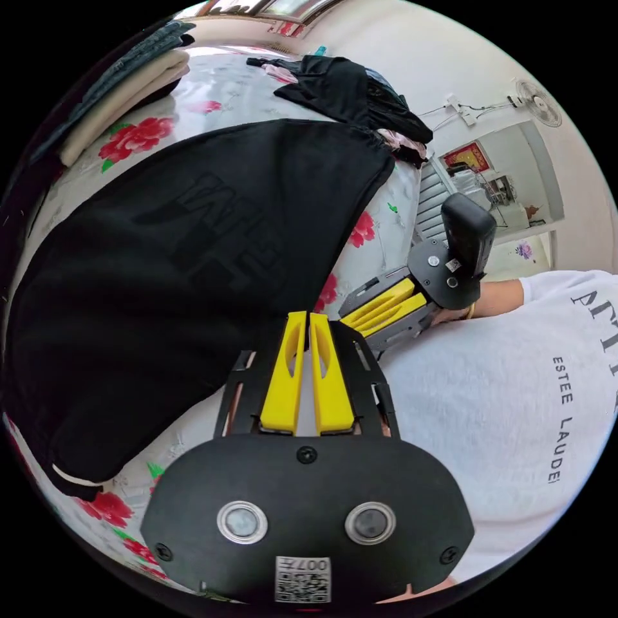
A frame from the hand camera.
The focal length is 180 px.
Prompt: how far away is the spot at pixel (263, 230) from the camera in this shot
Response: Roughly 23.3 centimetres.

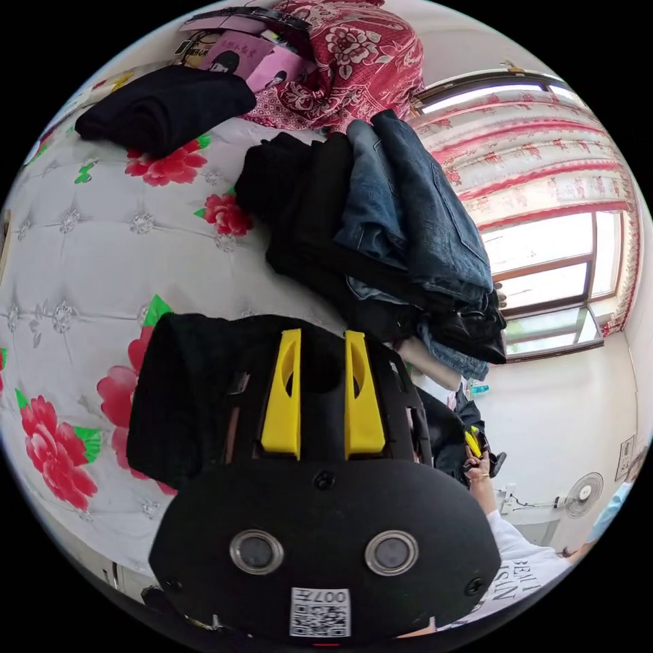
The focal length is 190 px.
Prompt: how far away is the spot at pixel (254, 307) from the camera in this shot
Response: Roughly 27.4 centimetres.

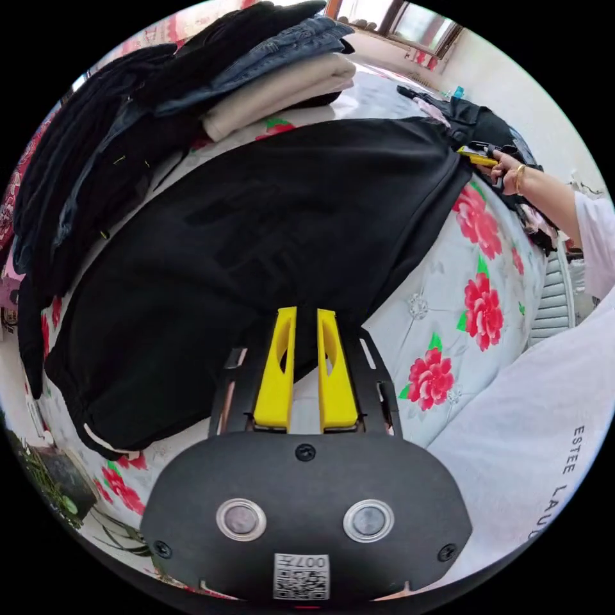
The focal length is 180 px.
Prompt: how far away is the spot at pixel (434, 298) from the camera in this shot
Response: Roughly 22.9 centimetres.

